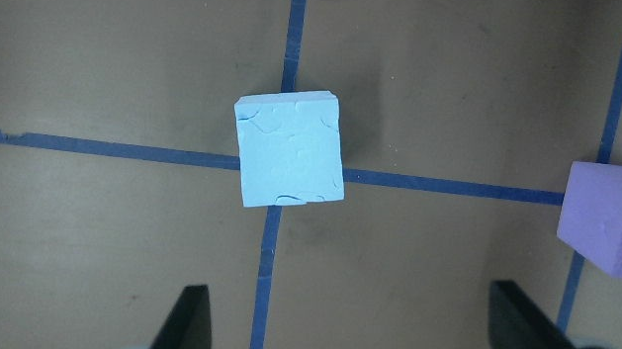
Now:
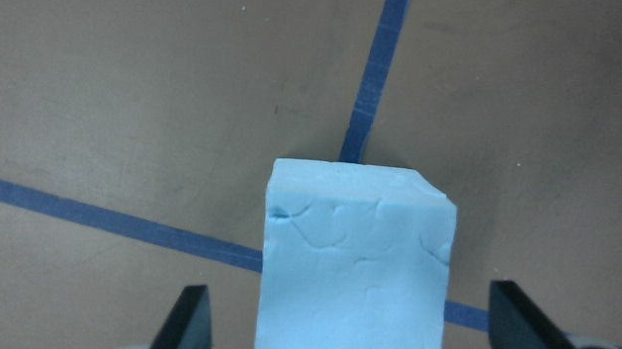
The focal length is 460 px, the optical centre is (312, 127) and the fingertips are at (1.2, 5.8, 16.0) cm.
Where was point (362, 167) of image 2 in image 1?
[294, 93]
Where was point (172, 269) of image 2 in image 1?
[188, 177]
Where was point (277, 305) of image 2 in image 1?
[249, 167]
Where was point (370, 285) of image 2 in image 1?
[298, 149]
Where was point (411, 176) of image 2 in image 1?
[324, 93]
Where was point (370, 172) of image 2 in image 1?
[297, 93]
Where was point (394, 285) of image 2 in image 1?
[311, 147]
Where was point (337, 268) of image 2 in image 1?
[279, 142]
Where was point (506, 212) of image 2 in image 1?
[390, 108]
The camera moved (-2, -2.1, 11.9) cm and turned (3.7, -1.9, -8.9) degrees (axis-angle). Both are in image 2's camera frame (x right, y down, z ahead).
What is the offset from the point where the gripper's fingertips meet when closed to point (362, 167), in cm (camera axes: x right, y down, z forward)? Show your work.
Same point in image 1: (294, 93)
Lens distortion: small
Without the rotation = (294, 93) rotated by (-3.7, 1.9, 8.9) degrees = (312, 121)
Shift in x = 312 − 362 = -50 px
Pixels from centre = 312 − 312 = 0 px
Depth = (focal length × move right − pixels from centre × move ahead) ÷ shift = (460 × (-2) − 0 × 11.9) ÷ (-50) = (-920 − 0) ÷ (-50) = -920 ÷ (-50) = 18.4 cm
Right of the camera = (x − centre x) × depth ÷ focal length = (362 − 312) × 18.4 ÷ 460 = 2.0 cm
Down from the camera = (y − centre y) × depth ÷ focal length = (167 − 127) × 18.4 ÷ 460 = 1.6 cm
From the fingertips = (right, down, depth) − fingertips = (2.0, 1.6, 18.4) − (1.2, 5.8, 16.0) = (0.8, -4.2, 2.4) cm
Would the fingertips close on that exact spot? no
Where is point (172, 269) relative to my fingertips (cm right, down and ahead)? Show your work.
Same point in image 1: (188, 177)
Lens distortion: small
Without the rotation = (188, 177) rotated by (-3.7, 1.9, 8.9) degrees = (195, 188)
Shift in y = 188 − 269 = -81 px
Pixels from centre = 188 − 127 = 61 px
Depth = (focal length × move down − pixels from centre × move ahead) ÷ shift = (460 × (-2.1) − 61 × 11.9) ÷ (-81) = (-966 − 725.9) ÷ (-81) = -1691.9 ÷ (-81) = 20.9 cm
Right of the camera = (x − centre x) × depth ÷ focal length = (172 − 312) × 20.9 ÷ 460 = -6.4 cm
Down from the camera = (y − centre y) × depth ÷ focal length = (269 − 127) × 20.9 ÷ 460 = 6.5 cm
From the fingertips = (right, down, depth) − fingertips = (-6.4, 6.5, 20.9) − (1.2, 5.8, 16.0) = (-7.6, 0.7, 4.9) cm
Would the fingertips close on that exact spot? no
